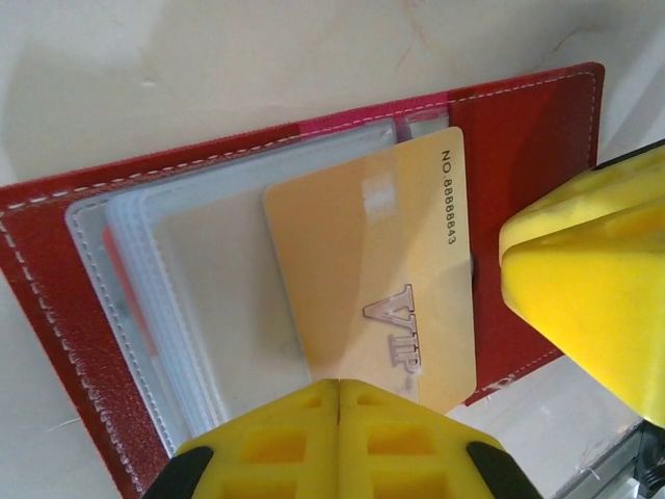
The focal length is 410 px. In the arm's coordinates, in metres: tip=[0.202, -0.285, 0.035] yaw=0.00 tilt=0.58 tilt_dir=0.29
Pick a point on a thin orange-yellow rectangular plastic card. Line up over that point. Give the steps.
Thin orange-yellow rectangular plastic card: pixel (364, 282)
Going straight down, the gripper lands at: (324, 385)
Error right in the image ≈ 0.011 m
Error up in the image ≈ 0.025 m
Image right, in the arm's axes = (cos(yaw), sin(yaw)) = (cos(0.00), sin(0.00)) = (1.000, 0.000)
Image up, in the arm's axes = (-sin(yaw), cos(yaw)) = (0.000, 1.000)
Move = error right × image right + error up × image up = 0.011 × (1.000, 0.000) + 0.025 × (0.000, 1.000) = (0.011, 0.025) m
Goal = tip + move = (0.202, -0.285) + (0.011, 0.025) = (0.213, -0.260) m
Length of the move = √(0.011² + 0.025²) = 0.027 m
Lined up before the move (within 0.02 m)? 0.027 ≥ 0.02, so no
